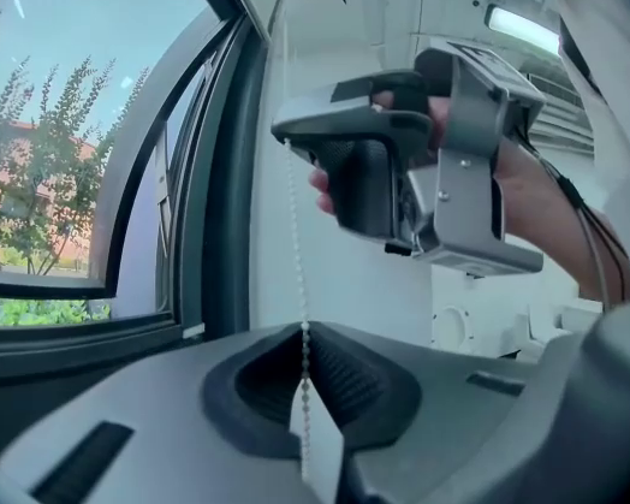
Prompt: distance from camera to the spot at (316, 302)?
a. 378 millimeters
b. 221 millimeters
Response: b. 221 millimeters

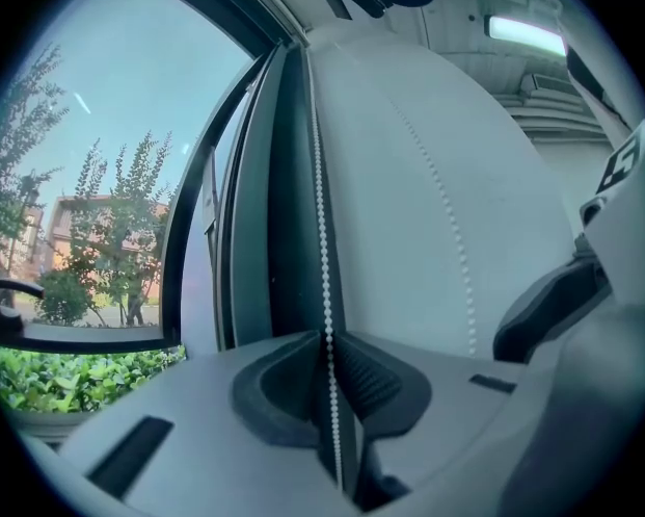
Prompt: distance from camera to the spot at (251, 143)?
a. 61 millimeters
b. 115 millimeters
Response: b. 115 millimeters

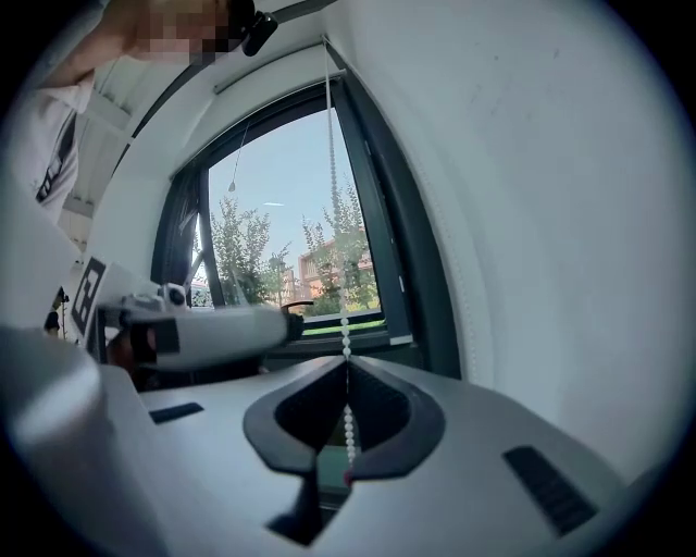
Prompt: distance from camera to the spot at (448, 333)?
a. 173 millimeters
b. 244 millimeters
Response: a. 173 millimeters

